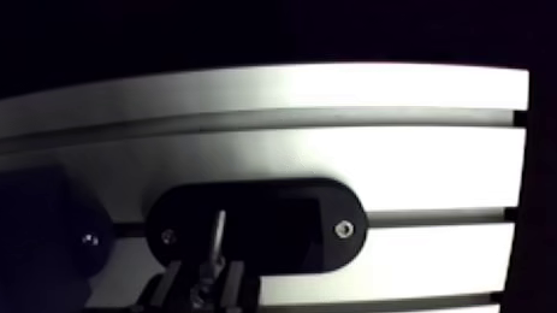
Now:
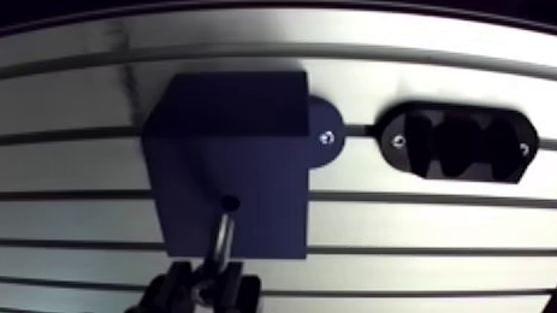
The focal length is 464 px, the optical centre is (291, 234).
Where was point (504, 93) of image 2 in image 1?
[304, 156]
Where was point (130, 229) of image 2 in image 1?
out of view
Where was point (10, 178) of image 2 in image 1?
out of view
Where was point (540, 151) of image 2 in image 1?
[387, 230]
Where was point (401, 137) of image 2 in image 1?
[170, 232]
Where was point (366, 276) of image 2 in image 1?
out of view
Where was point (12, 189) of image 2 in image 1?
out of view
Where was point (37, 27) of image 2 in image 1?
out of view
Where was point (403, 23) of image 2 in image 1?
[152, 87]
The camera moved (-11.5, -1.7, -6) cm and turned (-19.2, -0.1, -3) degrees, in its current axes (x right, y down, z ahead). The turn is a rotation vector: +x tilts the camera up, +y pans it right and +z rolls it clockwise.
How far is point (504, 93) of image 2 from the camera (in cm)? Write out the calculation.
Same point in image 1: (304, 156)
Lens distortion: too large to triangulate
Depth: about 24.3 cm
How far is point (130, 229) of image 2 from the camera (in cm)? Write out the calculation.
Same point in image 1: out of view, so can't triangulate
Depth: about 32.6 cm
